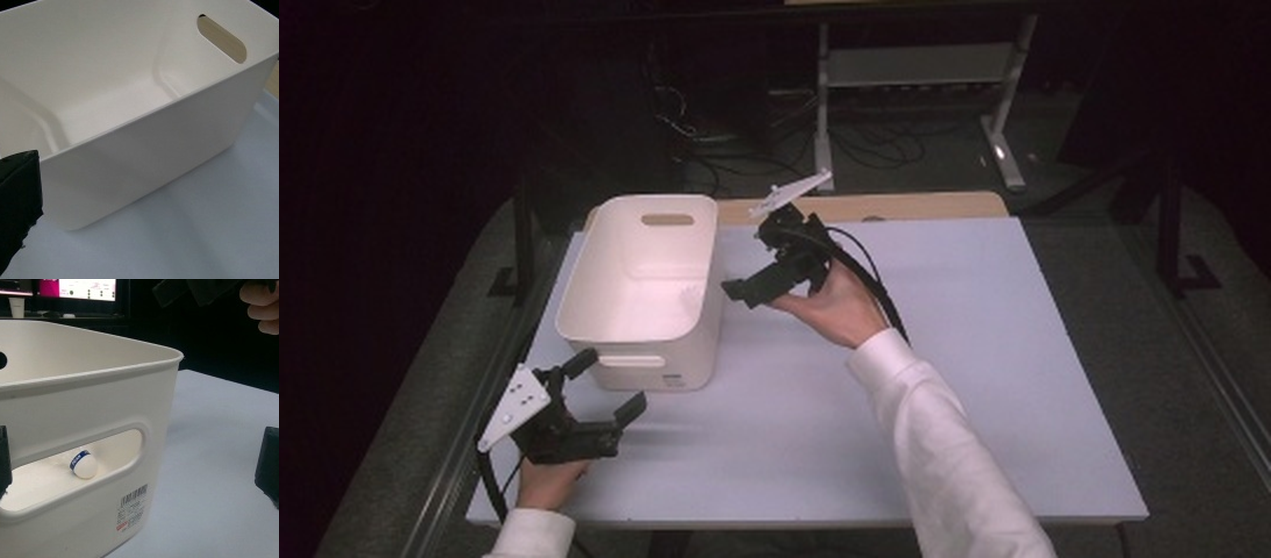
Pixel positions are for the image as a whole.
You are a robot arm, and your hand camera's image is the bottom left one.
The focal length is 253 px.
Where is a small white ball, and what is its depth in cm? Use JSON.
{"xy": [85, 465], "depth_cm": 27.1}
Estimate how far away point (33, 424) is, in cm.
10.8
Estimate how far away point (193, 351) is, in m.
1.144
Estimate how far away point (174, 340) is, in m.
1.230
